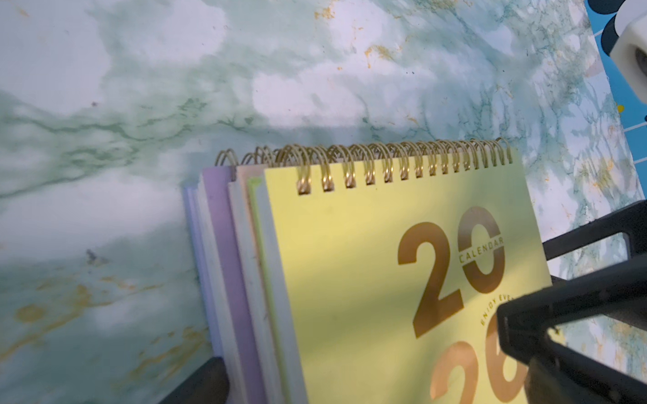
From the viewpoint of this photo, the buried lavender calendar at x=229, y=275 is 10.5 centimeters away.
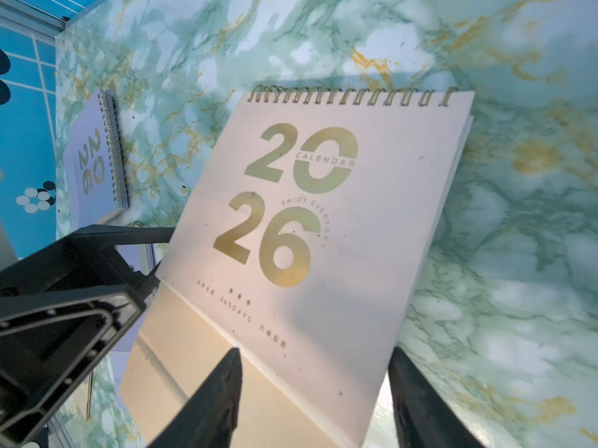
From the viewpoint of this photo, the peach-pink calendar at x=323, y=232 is 11.5 centimeters away.
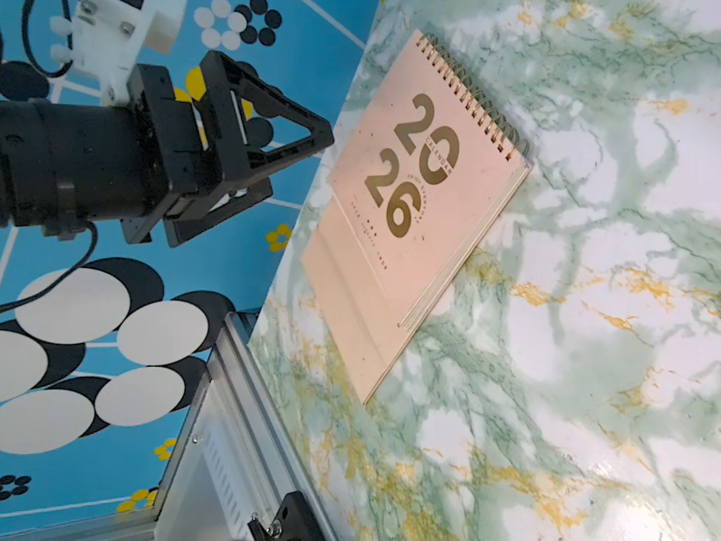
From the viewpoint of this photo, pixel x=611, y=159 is 24.0 centimeters away.
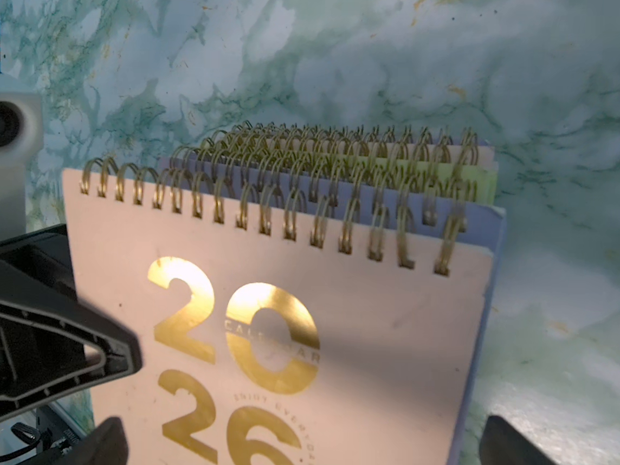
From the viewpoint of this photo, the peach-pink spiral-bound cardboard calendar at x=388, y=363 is 10.5 centimeters away.
